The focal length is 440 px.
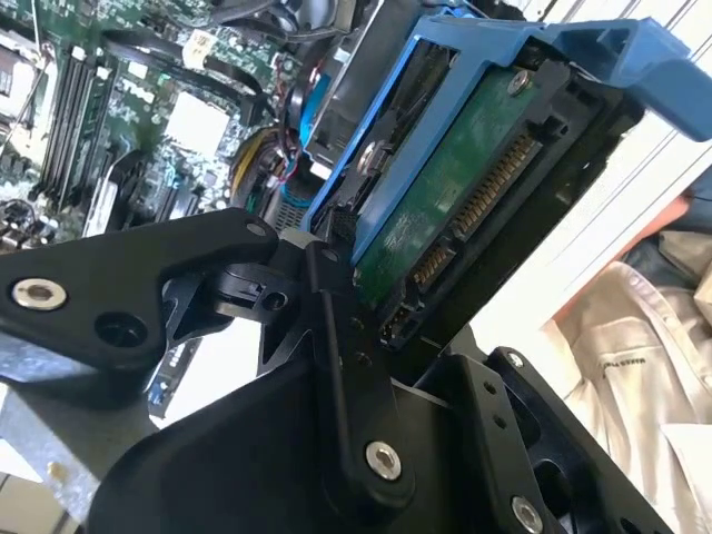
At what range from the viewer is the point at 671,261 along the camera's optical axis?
76.8cm

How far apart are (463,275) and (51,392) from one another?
79mm

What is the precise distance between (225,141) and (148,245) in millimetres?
340

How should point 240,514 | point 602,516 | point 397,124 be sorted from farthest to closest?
1. point 397,124
2. point 602,516
3. point 240,514

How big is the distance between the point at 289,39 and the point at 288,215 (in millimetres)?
122

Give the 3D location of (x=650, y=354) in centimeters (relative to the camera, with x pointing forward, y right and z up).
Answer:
(57.3, 38.9, -11.6)

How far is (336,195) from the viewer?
17.5 cm

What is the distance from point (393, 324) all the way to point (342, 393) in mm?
40

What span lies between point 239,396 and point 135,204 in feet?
1.358

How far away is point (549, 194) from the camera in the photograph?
0.088m

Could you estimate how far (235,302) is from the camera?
10.4 cm

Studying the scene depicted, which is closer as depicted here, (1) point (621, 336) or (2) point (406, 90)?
(2) point (406, 90)

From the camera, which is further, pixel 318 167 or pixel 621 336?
pixel 621 336

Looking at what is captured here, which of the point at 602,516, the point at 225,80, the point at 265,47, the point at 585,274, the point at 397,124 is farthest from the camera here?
the point at 585,274

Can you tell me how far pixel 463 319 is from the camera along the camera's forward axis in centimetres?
10.5

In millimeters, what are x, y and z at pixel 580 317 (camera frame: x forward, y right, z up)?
(698, 360, -82)

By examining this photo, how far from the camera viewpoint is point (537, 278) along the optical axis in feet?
1.650

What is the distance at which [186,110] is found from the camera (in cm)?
37.6

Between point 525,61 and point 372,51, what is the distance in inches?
6.64

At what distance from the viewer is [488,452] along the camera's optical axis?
7.6 cm

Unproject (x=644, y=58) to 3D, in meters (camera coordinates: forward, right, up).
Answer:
(0.073, 0.049, 0.035)

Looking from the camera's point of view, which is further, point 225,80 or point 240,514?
point 225,80

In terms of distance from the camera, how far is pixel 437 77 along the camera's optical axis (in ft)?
0.458
